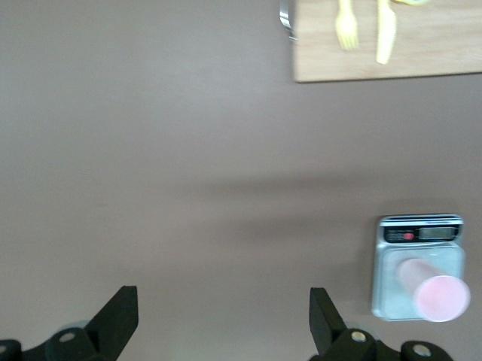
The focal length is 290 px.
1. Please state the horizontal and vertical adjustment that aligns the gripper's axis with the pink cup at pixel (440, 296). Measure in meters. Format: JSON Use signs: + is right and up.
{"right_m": 0.303, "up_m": -0.128}
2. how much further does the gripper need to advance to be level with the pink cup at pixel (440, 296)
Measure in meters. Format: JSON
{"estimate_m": 0.255}
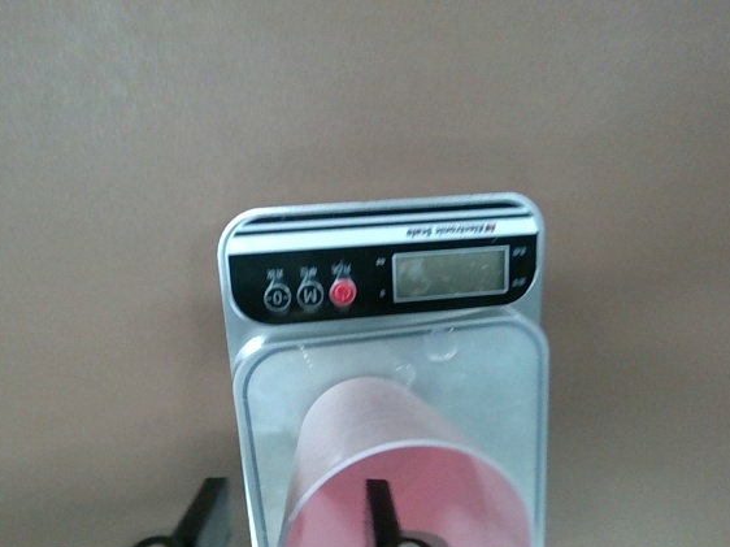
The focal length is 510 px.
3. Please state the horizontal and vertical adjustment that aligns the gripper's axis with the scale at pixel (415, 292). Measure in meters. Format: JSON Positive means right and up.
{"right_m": 0.047, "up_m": 0.068}
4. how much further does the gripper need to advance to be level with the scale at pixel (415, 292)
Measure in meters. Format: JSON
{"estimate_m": 0.055}
